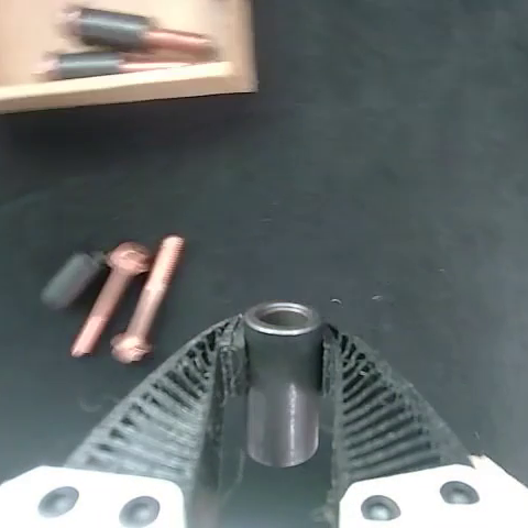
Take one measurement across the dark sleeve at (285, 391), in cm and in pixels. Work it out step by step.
Real size: about 4.4 cm
Edges: (283, 302), (287, 466)
Apparent size = sqrt((287 - 283)^2 + (466 - 302)^2) = 164 px
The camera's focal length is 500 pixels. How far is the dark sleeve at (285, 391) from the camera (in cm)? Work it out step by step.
Depth = focal length * real size / apparent size = 500 * 4.4 / 164 = 13.4 cm
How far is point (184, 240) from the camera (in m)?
0.286
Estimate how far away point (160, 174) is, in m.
0.282
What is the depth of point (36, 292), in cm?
30.6
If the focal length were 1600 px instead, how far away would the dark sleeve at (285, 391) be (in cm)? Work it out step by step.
Depth = focal length * real size / apparent size = 1600 * 4.4 / 164 = 42.9 cm
